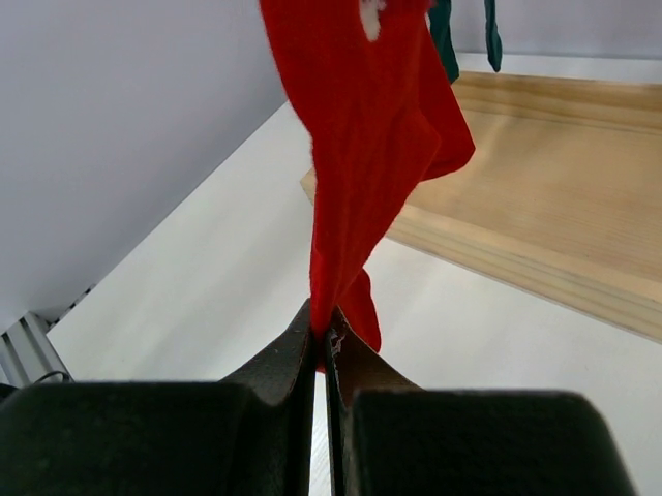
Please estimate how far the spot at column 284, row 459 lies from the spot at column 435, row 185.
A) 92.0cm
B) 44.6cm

B)

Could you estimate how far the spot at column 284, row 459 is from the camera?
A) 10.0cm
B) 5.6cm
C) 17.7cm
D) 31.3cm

B)

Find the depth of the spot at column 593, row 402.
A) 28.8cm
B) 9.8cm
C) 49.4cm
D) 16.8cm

A)

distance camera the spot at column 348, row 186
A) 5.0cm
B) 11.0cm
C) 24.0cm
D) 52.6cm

B)

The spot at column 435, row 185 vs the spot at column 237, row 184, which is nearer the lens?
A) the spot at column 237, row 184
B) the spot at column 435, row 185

B)

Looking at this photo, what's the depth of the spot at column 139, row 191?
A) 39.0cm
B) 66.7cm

B)

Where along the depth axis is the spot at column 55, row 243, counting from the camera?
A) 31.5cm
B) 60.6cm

B)

